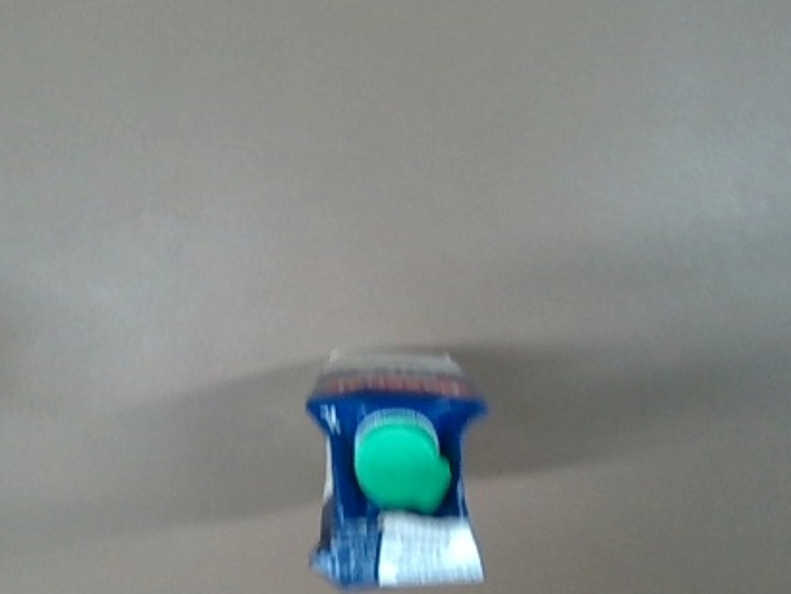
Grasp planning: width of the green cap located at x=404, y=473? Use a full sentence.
To fit around the green cap located at x=404, y=473, the fingers should spread 33 millimeters.
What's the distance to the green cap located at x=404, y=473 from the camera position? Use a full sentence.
From where the picture was taken, the green cap located at x=404, y=473 is about 274 millimeters away.
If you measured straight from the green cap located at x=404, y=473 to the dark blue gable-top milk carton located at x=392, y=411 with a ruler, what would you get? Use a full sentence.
The green cap located at x=404, y=473 and the dark blue gable-top milk carton located at x=392, y=411 are 23 millimeters apart.
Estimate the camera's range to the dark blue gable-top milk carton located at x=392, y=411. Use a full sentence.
From the lens, the dark blue gable-top milk carton located at x=392, y=411 is about 277 millimeters away.
